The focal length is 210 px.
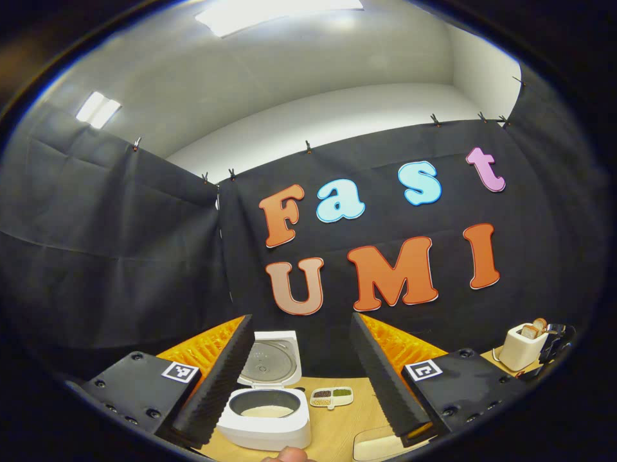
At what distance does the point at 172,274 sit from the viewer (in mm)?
811

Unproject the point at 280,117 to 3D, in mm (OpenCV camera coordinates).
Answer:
(-256, -1251, 1691)

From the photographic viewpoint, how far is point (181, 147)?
2116 millimetres

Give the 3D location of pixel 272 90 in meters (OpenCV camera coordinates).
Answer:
(-0.358, -1.684, 1.653)

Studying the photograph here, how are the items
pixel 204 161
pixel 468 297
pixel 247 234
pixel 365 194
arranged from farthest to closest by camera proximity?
pixel 204 161 > pixel 247 234 > pixel 365 194 > pixel 468 297

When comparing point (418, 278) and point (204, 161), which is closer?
point (418, 278)

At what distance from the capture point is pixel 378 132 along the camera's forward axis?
100.8cm

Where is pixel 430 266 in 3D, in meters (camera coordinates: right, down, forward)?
(0.499, 0.162, 0.724)

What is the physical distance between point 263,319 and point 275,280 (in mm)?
287

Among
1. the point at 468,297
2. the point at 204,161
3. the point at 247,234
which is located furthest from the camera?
the point at 204,161

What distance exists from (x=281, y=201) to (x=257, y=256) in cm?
38.6

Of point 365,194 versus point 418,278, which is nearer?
point 418,278

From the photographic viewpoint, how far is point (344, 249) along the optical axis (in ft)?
2.992

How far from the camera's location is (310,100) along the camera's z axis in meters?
1.661

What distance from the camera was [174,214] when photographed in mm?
961

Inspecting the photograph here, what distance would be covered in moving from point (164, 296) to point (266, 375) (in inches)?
23.46

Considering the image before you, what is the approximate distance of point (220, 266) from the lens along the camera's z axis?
1.178 metres

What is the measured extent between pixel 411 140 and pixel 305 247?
34.06 inches

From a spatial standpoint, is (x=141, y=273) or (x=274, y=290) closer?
(x=141, y=273)

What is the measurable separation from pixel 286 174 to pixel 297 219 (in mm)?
356

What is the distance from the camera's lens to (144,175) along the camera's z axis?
79.0 cm

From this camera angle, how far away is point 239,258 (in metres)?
1.200

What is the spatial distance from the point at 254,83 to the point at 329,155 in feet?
4.703
